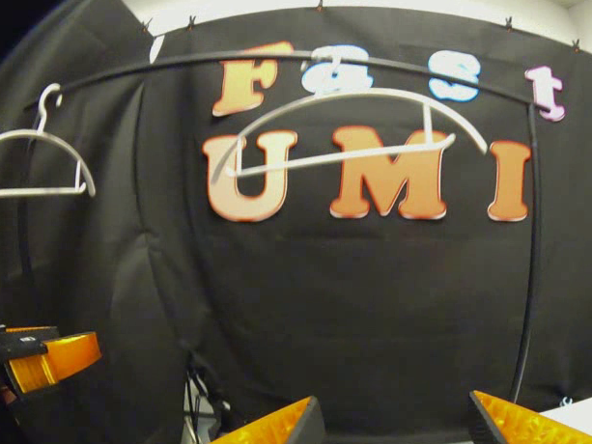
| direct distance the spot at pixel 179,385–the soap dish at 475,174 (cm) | Soap dish not found. |
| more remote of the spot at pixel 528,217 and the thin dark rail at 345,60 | spot at pixel 528,217 |
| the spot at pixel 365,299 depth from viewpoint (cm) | 102 |
